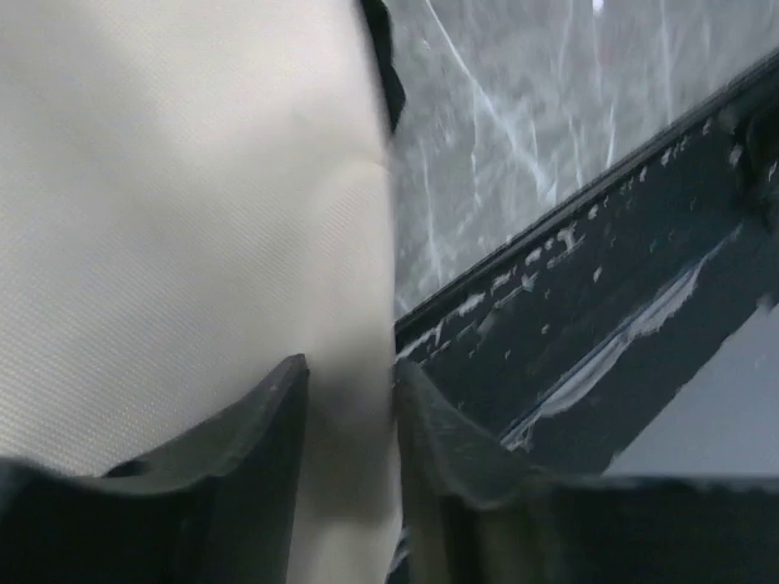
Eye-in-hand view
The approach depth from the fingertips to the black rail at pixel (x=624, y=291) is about 99 mm.
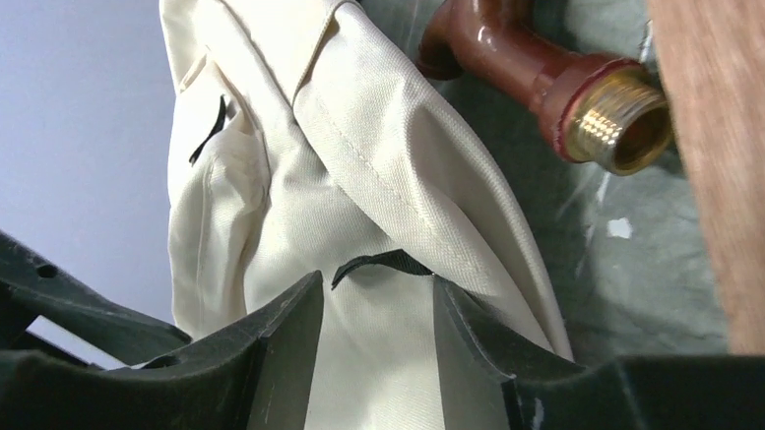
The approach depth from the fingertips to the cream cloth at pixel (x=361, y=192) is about 22 mm.
